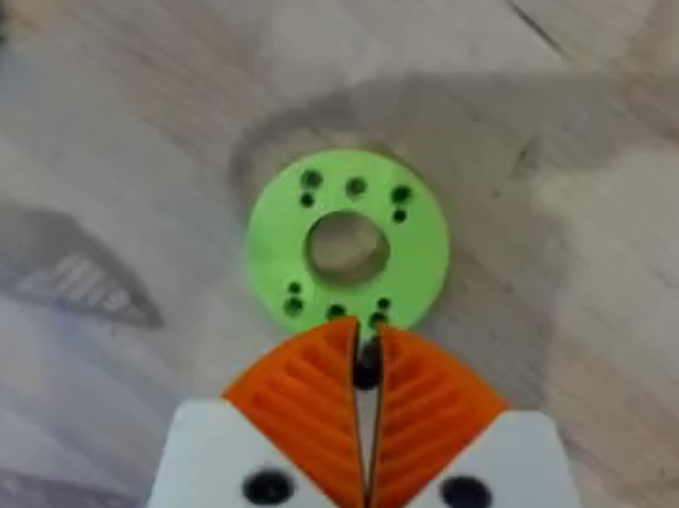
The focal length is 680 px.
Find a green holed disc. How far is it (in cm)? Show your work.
Pixel: (345, 183)
Endpoints: (247, 241), (447, 237)
Apparent size = √((447 - 247)² + (241 - 237)²) = 200 px
Physical size ≈ 8.8 cm
Distance = focal length · physical size / apparent size = 680 · 8.8 / 200 = 29.9 cm
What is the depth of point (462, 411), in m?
0.162
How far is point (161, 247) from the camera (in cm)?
32.1
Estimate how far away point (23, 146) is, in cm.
30.7
